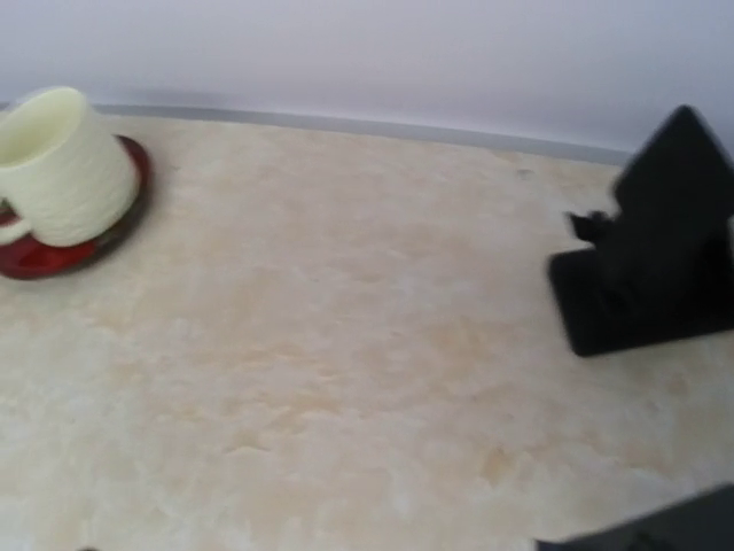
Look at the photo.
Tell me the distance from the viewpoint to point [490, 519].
28 cm
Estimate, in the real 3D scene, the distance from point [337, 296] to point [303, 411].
8 cm
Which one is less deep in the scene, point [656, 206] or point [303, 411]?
point [656, 206]
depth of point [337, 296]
38 cm
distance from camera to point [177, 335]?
38 cm
